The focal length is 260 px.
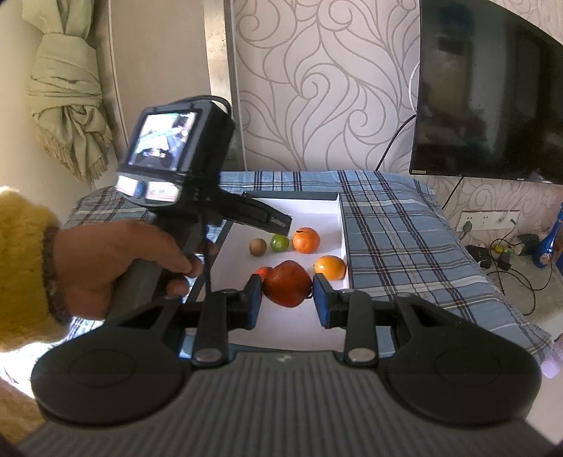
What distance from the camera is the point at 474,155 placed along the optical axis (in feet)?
1.907

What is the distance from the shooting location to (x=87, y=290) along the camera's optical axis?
127mm

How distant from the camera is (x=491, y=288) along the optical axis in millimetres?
276

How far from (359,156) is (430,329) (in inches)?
27.08

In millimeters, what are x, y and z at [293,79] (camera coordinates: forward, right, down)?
(592, 20, -341)

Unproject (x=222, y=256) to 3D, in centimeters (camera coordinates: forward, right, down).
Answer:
(34.5, -8.6, 5.5)

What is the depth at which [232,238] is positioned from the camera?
0.385 m

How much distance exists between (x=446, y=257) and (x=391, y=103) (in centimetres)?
45.2

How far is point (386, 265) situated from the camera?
34.3 cm

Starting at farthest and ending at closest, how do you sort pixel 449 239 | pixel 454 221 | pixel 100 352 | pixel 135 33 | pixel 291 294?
pixel 454 221 → pixel 135 33 → pixel 449 239 → pixel 291 294 → pixel 100 352

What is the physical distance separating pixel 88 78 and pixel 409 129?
2.908 feet

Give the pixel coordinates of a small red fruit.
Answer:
[264,271]

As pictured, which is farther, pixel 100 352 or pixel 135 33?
pixel 135 33

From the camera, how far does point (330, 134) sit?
669mm

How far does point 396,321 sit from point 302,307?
22.0 centimetres

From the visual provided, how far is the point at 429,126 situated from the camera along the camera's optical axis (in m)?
0.552

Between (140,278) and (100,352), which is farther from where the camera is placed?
(140,278)

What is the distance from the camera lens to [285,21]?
1.659 feet
